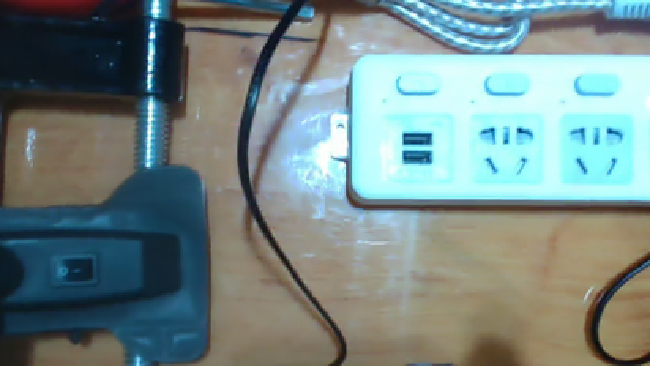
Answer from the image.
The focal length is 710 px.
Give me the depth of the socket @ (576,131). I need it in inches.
Maybe 10.8 inches.
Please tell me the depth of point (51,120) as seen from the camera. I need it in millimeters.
I'd estimate 293 millimeters.
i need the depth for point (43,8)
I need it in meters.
Point (43,8) sits about 0.280 meters away.
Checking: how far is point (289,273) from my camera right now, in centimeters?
Maybe 29.4 centimeters.
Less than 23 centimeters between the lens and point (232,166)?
Nope.
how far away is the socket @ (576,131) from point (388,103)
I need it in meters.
approx 0.072 meters
